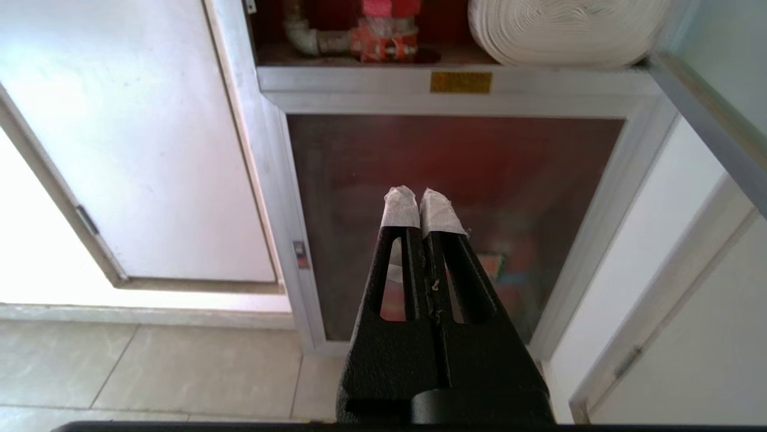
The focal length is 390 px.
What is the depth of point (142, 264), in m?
1.235
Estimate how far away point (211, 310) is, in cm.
132.8
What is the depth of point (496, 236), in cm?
81.0
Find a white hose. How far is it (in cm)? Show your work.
Position in the image: (597, 33)
Opposite edges: (473, 33), (657, 33)
Span in pixels = 657 - 473 = 184 px
Real span ~ 26.6 cm
Depth = focal length * real span / span in pixels = 390 * 26.6 / 184 = 56.4 cm
